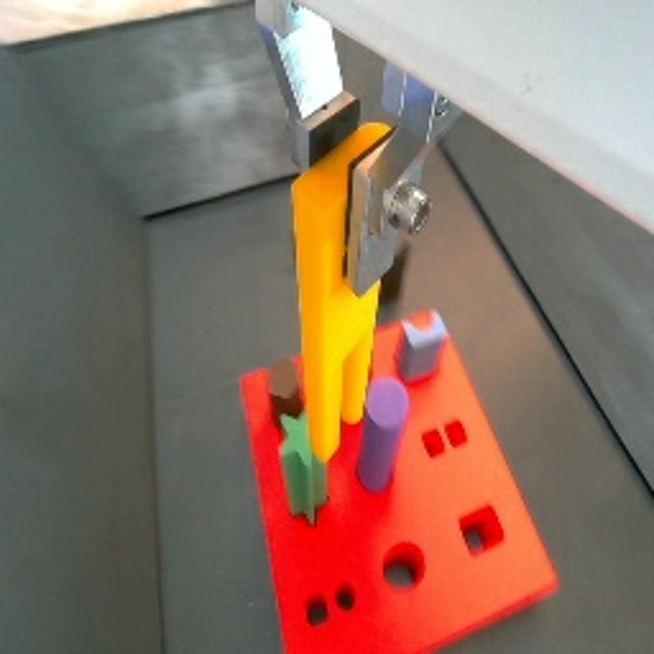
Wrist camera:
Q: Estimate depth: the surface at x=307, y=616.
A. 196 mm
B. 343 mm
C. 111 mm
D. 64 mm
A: B
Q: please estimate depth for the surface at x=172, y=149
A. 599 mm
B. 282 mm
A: A
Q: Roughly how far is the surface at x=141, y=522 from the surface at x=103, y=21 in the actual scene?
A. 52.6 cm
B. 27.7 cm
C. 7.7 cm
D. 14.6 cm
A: A
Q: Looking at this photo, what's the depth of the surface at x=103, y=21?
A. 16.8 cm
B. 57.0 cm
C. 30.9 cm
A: B
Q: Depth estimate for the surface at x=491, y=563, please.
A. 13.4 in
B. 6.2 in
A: A
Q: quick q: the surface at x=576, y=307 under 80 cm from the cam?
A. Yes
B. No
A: A
